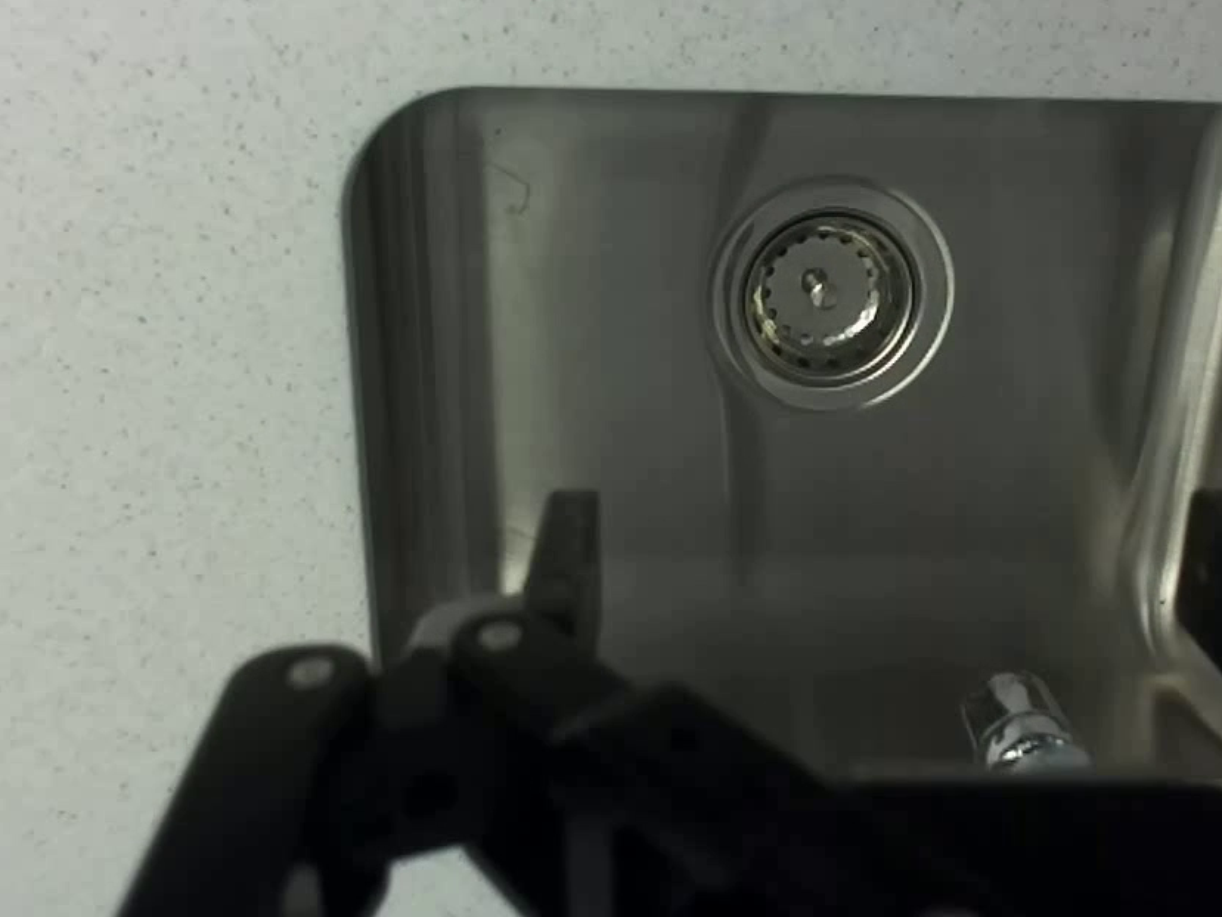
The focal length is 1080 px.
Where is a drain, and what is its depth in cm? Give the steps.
Pixel: (831, 299)
Opposite edges: (715, 294), (951, 294)
Apparent span = 951 - 715 = 236 px
Real span ≈ 11.5 cm
Depth = focal length · real span / apparent span = 1080 · 11.5 / 236 = 52.6 cm
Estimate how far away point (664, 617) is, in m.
0.56
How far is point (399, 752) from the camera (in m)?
0.11
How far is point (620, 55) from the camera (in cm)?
32.8
